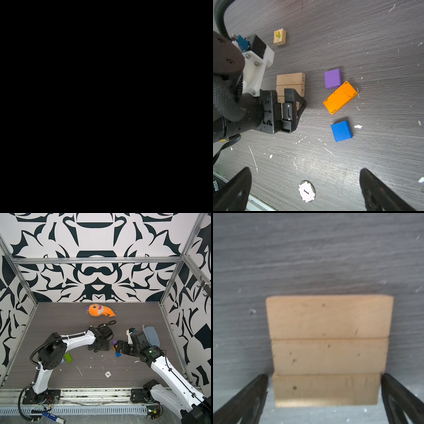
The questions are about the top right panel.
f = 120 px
lateral offset of the small tan picture cube at [279, 37] from the gripper fingers? A rough figure will do. Reply in plain English. -> Should be 0.06 metres left.
how far is the white round token at [306, 191] away from the gripper tips
A rough figure will do. Reply in plain English. -> 0.20 metres.
how far left or right do the fingers have to go to be in line with the purple wooden cube at [333, 78]
A rough figure will do. Reply in plain English. -> Roughly 0.06 metres right for the purple wooden cube at [333, 78].
Forward gap along the gripper's axis between gripper tips and the orange wooden brick at [340, 97]? A rough figure will do. Reply in plain English. -> Around 0.14 metres to go.
Please tell me if, in the camera image, the end effector must shift up or down to be aimed at the purple wooden cube at [333, 78]. Reply in plain English. -> Up from the camera's view.
left or right for the orange wooden brick at [340, 97]
Reply in plain English. -> The orange wooden brick at [340, 97]? right.
What's the along-axis gap between the gripper tips and the small tan picture cube at [279, 37]? A rough figure will do. Reply in plain English. -> 0.28 metres in the pointing direction.
